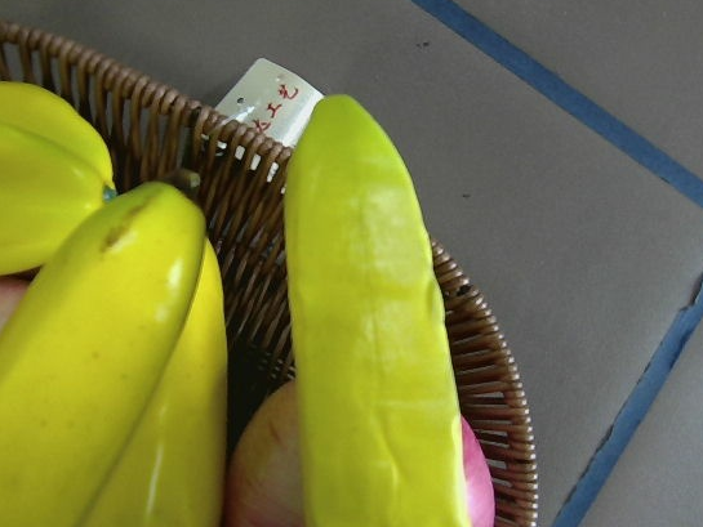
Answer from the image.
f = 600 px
As far as I can tell, the surface at (431, 39) is 249 mm from the camera.
The surface at (414, 61) sits 248 mm from the camera.
Measured from the camera, the surface at (644, 429) is 253 mm away.
The surface at (694, 316) appears at a camera distance of 259 mm.
The surface at (664, 40) is at a depth of 263 mm.
The camera sees the surface at (219, 427) at a depth of 156 mm.
The surface at (581, 128) and the surface at (414, 61) sit about 76 mm from each other.
